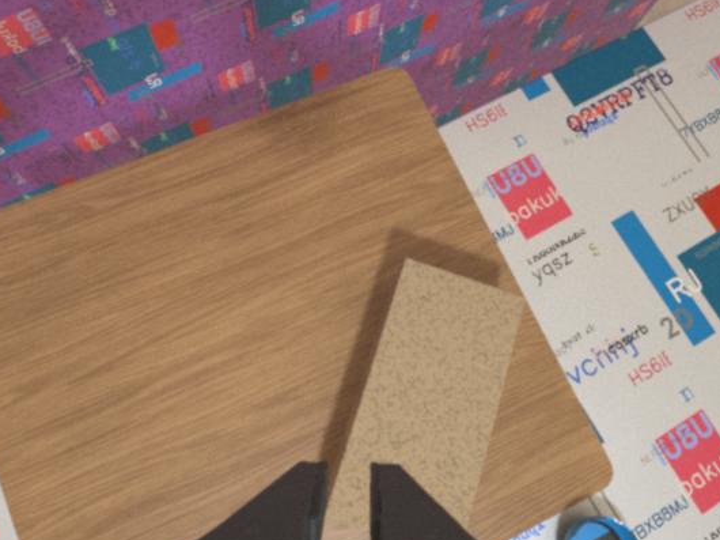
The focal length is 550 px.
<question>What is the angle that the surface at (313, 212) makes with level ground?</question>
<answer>0°</answer>
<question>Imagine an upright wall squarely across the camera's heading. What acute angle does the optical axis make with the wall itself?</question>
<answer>16°</answer>
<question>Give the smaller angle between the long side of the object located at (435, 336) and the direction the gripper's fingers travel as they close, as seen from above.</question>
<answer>73°</answer>
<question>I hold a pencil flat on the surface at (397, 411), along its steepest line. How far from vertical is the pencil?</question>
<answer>90°</answer>
